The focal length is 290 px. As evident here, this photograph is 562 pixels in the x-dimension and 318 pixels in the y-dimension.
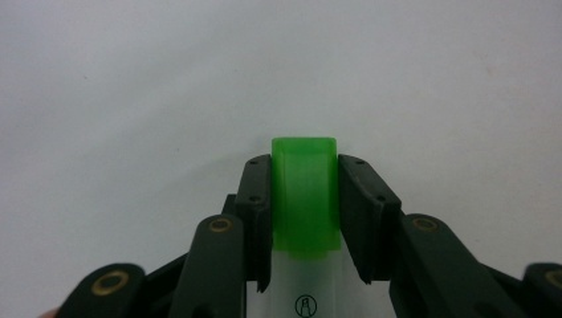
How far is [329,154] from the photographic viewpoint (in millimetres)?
92

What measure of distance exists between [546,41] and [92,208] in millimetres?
219

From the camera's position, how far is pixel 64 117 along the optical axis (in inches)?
4.95

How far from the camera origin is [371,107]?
0.129m

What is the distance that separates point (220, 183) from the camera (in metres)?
0.121

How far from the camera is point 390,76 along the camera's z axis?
0.132 metres

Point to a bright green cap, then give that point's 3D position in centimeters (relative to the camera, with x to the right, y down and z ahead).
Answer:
[305, 192], at (0.8, 1.0, 9.0)

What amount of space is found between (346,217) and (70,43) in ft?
0.477

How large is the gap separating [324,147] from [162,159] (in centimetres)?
7.1

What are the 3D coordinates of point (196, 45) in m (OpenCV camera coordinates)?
(-0.039, -0.053, 0.134)

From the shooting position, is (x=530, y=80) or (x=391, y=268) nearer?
(x=391, y=268)

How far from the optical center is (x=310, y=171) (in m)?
0.091

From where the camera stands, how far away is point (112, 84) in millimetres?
129

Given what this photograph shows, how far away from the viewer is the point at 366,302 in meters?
0.110

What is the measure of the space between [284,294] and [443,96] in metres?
0.110

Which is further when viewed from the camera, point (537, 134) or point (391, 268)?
point (537, 134)

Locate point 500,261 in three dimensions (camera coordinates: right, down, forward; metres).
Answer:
(0.089, 0.041, 0.115)

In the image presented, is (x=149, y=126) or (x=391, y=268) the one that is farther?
(x=149, y=126)
